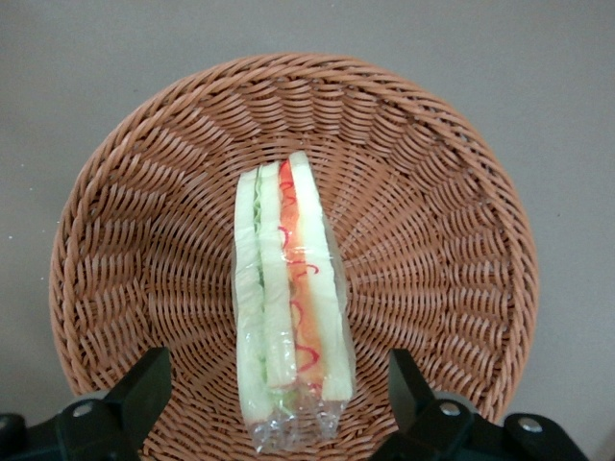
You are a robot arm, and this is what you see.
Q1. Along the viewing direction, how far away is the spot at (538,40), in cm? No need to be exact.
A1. About 27 centimetres

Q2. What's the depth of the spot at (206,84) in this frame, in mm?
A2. About 207 millimetres

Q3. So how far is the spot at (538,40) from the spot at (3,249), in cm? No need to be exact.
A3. About 42 centimetres

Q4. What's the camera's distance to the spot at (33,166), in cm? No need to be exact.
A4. About 26 centimetres

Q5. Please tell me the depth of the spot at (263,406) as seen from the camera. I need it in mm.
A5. About 150 millimetres

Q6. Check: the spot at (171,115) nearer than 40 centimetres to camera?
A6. Yes

